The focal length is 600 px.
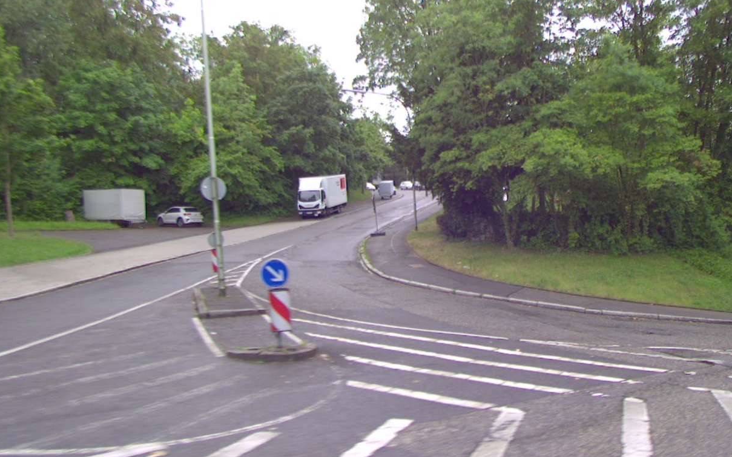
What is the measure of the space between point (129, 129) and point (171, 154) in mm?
8240

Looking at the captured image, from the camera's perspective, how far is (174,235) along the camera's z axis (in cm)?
3905

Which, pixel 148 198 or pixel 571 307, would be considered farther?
pixel 148 198

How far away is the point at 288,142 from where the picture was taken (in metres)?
55.0

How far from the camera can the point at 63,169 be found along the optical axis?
48.5 metres

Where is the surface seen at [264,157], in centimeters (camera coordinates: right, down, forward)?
(-863, -592, 5389)

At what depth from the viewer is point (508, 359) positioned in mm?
8976

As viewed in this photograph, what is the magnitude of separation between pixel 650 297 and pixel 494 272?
509 cm

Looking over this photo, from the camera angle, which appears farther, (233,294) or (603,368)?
(233,294)

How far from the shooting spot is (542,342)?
1067 cm

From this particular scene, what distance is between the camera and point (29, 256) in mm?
26332

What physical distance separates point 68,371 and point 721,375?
855 centimetres

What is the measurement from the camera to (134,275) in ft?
70.4

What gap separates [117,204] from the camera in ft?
147

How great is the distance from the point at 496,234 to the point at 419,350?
17.5 metres

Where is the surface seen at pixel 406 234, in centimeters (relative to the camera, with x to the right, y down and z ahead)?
(219, 31, 3202)

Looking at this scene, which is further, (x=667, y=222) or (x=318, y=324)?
(x=667, y=222)

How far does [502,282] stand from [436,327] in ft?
25.6

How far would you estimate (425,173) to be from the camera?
25.0m

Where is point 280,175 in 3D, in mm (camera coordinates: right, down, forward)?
(-7496, -4489, 54995)

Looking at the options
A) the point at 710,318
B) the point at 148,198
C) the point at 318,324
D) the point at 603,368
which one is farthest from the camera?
the point at 148,198

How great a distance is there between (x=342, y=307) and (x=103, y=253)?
1819 centimetres

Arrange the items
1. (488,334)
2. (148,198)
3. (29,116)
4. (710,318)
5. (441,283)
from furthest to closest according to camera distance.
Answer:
(148,198)
(29,116)
(441,283)
(710,318)
(488,334)
